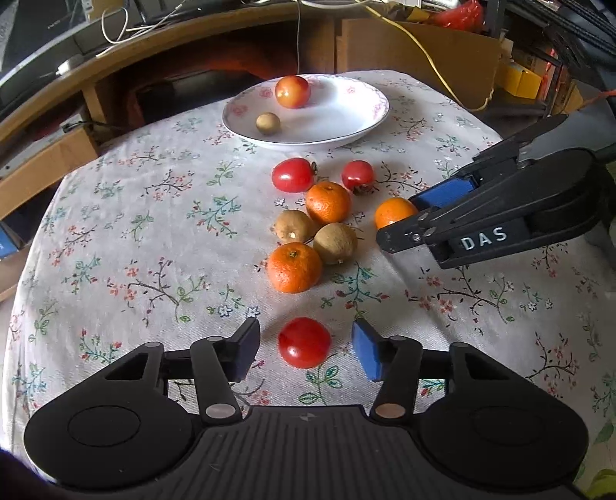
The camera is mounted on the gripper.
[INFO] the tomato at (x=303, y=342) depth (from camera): 13.9cm
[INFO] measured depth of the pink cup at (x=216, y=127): Not found
